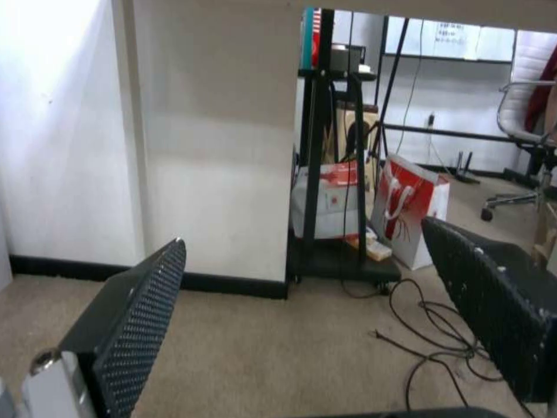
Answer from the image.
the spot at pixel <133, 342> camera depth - 3.0 inches
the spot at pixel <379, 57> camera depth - 98.2 inches
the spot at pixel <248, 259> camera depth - 37.4 inches
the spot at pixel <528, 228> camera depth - 71.3 inches
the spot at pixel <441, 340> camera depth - 34.8 inches
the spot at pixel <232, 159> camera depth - 34.1 inches
